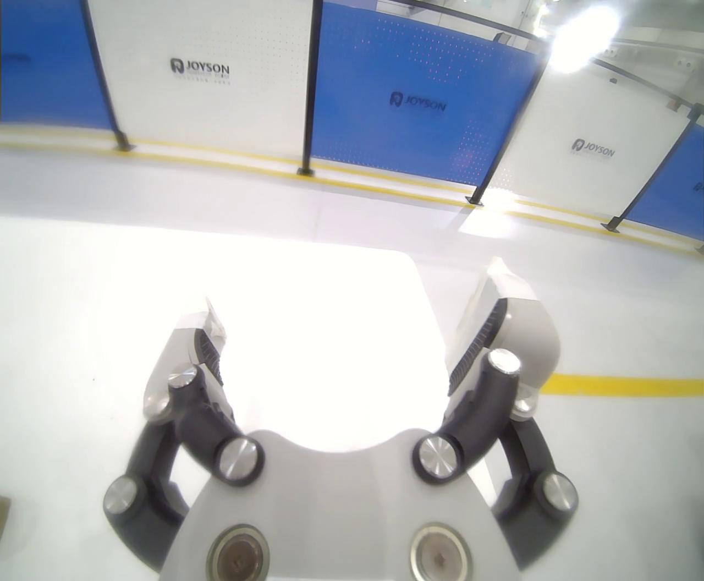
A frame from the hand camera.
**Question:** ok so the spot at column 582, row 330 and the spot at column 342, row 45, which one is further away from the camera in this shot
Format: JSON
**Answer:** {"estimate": "spot at column 342, row 45"}

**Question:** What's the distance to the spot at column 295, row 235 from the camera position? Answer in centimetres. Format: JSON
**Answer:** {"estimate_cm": 145}

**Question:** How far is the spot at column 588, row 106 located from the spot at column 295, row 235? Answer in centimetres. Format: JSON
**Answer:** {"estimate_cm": 229}

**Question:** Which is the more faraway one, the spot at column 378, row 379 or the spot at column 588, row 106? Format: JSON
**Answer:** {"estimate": "spot at column 588, row 106"}

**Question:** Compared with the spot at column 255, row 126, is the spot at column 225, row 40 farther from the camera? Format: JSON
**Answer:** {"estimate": false}

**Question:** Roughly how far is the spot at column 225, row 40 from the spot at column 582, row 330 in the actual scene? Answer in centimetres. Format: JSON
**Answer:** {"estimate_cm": 260}

